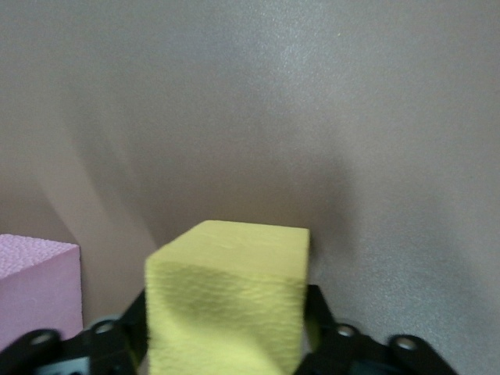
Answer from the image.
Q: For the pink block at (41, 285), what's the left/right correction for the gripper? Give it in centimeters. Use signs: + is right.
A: -10.9
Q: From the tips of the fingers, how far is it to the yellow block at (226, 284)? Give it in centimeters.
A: 6.7
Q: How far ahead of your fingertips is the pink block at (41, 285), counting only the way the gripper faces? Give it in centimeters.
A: 0.5
